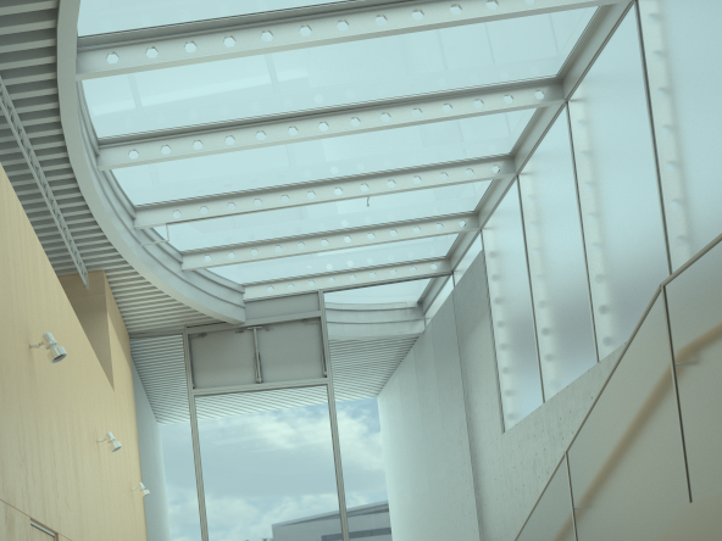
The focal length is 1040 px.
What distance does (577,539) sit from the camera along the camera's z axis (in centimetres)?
606

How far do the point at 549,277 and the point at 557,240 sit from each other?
0.45 metres

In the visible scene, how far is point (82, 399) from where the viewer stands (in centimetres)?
859

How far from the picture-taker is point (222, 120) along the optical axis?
1033cm

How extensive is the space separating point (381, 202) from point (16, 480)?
835 centimetres

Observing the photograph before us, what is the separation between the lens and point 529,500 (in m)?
12.2

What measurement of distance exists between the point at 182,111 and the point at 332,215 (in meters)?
3.59

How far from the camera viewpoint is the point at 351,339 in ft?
50.1

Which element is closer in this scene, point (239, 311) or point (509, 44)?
point (509, 44)

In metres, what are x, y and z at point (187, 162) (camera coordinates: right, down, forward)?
(-1.76, -1.04, 11.03)

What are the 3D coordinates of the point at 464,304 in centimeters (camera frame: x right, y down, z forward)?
(143, 49, 1502)

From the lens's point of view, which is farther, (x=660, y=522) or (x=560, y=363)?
(x=560, y=363)

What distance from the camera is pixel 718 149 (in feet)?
25.9

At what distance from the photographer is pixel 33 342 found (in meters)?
6.51

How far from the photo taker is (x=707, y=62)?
809cm

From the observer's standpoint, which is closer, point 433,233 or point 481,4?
point 481,4

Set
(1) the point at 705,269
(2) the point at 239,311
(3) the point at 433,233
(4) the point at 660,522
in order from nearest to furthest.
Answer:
(1) the point at 705,269 → (4) the point at 660,522 → (3) the point at 433,233 → (2) the point at 239,311

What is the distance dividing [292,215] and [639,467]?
8292 millimetres

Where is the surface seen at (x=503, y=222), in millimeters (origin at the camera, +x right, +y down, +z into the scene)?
(1679, -511, 13156)

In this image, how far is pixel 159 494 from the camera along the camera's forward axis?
1417cm

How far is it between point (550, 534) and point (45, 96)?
16.3 ft

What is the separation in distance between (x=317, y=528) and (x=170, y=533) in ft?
6.84

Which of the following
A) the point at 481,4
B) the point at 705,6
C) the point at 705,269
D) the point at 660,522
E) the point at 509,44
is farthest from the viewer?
the point at 509,44
